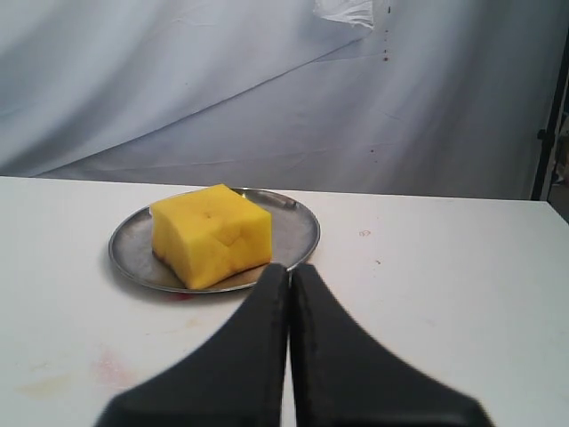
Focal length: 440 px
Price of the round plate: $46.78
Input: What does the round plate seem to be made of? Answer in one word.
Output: Metal
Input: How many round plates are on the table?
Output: Just one
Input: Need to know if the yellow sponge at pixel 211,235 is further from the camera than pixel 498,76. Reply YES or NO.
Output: NO
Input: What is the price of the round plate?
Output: The round plate costs $46.78.
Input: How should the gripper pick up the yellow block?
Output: Grip it gently by two opposite sides and lift it straight up off what it rests on.
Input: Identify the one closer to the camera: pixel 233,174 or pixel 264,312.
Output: Pixel 264,312 is closer to the camera.
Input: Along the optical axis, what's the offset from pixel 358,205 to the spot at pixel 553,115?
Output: by 0.498 meters
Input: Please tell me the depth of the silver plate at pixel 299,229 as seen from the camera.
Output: Close to 0.577 meters.
